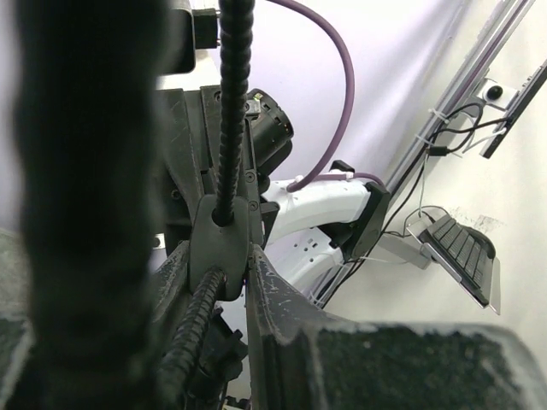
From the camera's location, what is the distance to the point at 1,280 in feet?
1.89

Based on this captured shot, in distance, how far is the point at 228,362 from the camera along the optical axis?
510 millimetres

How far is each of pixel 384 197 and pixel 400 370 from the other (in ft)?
1.65

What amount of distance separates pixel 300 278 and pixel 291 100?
0.38 metres

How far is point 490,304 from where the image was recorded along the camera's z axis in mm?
614

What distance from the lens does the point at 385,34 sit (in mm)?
725

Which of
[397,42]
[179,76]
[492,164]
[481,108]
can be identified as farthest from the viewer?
[492,164]

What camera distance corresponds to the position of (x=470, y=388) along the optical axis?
32 millimetres

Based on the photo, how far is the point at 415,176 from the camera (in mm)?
764

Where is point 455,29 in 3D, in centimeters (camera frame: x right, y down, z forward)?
(34.8, -33.9, 74.6)

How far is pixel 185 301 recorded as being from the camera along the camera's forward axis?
112 millimetres

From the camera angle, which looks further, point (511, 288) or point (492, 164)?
point (511, 288)

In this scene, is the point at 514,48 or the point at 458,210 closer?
the point at 514,48

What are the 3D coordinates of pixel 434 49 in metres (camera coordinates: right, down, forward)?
(0.314, -0.304, 0.754)

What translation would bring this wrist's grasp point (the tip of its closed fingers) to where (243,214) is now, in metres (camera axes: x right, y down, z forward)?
(0.010, -0.015, -0.025)

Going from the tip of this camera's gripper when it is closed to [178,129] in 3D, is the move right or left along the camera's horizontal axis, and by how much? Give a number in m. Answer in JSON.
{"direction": "left", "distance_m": 0.033}

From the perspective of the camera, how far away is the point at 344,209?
1.595ft

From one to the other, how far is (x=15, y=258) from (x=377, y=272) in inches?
36.25

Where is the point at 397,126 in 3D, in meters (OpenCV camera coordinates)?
(0.260, -0.165, 0.808)

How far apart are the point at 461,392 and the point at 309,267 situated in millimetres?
508

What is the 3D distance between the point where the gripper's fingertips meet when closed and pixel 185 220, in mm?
76

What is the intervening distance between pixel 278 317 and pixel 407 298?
3.941 ft

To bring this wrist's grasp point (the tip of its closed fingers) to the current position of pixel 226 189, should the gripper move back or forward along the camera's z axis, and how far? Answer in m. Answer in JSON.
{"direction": "back", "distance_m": 0.040}

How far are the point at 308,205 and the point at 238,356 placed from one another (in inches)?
9.58

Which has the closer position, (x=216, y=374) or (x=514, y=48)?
(x=216, y=374)

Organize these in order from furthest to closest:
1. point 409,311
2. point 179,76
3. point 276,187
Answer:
point 409,311 → point 276,187 → point 179,76

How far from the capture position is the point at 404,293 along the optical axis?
1168mm
